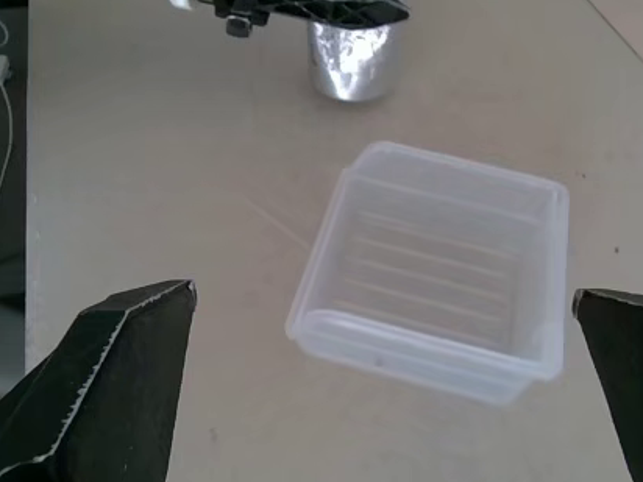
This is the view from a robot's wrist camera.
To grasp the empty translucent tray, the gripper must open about 109 mm.
